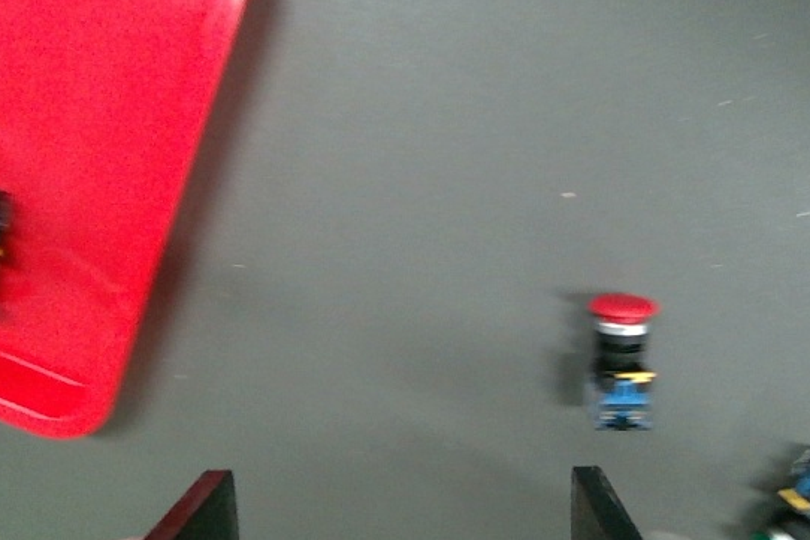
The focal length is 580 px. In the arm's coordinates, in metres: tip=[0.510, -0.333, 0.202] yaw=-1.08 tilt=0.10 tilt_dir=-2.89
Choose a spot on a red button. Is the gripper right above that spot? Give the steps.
Red button: at (614, 307)
Going straight down, the gripper lands at: (434, 323)
Error right in the picture ≈ 0.107 m
Error up in the picture ≈ 0.015 m
Picture right, in the arm's axes = (cos(yaw), sin(yaw)) = (cos(-1.08), sin(-1.08)) = (0.471, -0.882)
Picture up, in the arm's axes = (-sin(yaw), cos(yaw)) = (0.882, 0.471)
Move = error right · picture right + error up · picture up = 0.107 · (0.471, -0.882) + 0.015 · (0.882, 0.471) = (0.064, -0.087) m
New position = tip + move = (0.510, -0.333) + (0.064, -0.087) = (0.574, -0.420) m
Length of the move = √(0.064² + (-0.087)²) = 0.108 m
Lined up (within 0.02 m)? 0.108 ≥ 0.02, so no
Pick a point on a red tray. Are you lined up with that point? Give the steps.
Red tray: at (100, 26)
Going straight down, the gripper lands at: (434, 323)
Error right in the picture ≈ -0.191 m
Error up in the picture ≈ 0.183 m
Picture right, in the arm's axes = (cos(yaw), sin(yaw)) = (cos(-1.08), sin(-1.08)) = (0.471, -0.882)
Picture up, in the arm's axes = (-sin(yaw), cos(yaw)) = (0.882, 0.471)
Move = error right · picture right + error up · picture up = -0.191 · (0.471, -0.882) + 0.183 · (0.882, 0.471) = (0.071, 0.255) m
New position = tip + move = (0.510, -0.333) + (0.071, 0.255) = (0.581, -0.078) m
Length of the move = √(0.071² + 0.255²) = 0.265 m
Lined up (within 0.02 m)? 0.265 ≥ 0.02, so no
